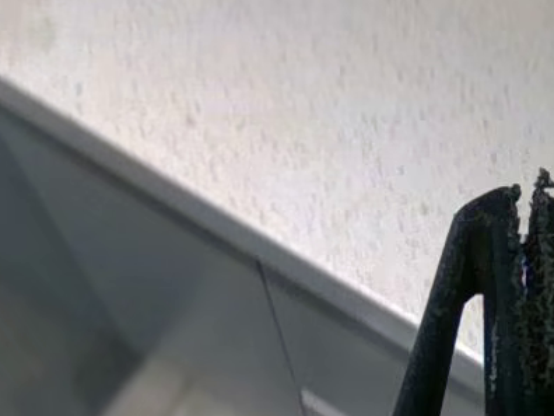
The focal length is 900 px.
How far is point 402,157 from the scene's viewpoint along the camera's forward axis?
1.560ft

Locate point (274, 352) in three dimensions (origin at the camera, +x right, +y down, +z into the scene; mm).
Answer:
(1, 119, 750)

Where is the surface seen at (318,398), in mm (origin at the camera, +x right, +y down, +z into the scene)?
(39, 171, 804)

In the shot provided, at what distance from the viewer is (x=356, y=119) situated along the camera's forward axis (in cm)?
49.0

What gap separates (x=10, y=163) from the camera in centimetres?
74.1

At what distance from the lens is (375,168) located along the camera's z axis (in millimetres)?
474

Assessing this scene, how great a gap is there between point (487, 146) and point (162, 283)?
0.393 meters

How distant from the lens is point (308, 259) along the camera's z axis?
1.500 feet

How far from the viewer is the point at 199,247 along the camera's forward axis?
617 millimetres

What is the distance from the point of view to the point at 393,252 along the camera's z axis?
45.1cm

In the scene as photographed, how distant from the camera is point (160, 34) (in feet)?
1.747

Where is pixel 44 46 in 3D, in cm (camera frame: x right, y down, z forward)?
(-12.5, -8.8, 53.7)

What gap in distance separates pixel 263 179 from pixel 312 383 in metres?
0.320

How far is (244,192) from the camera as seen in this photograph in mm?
477
